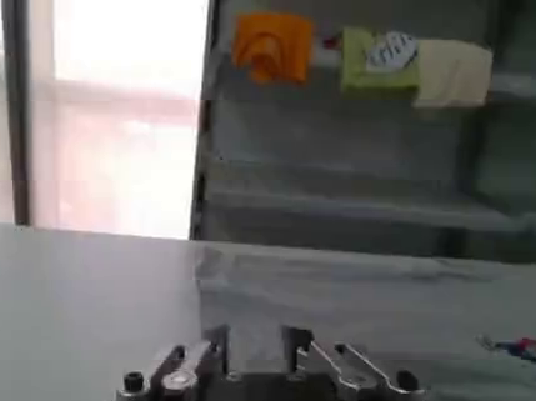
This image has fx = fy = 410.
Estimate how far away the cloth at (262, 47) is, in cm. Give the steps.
Real size ~ 17.8 cm
Edge pixels: (234, 45), (310, 51)
Apparent size = sqrt((310 - 234)**2 + (51 - 45)**2) = 76 px
Distance from the camera = focal length * real size / apparent size = 410 * 17.8 / 76 = 96.0 cm
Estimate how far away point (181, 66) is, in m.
1.47
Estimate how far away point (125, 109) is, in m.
1.53
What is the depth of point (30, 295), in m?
0.37
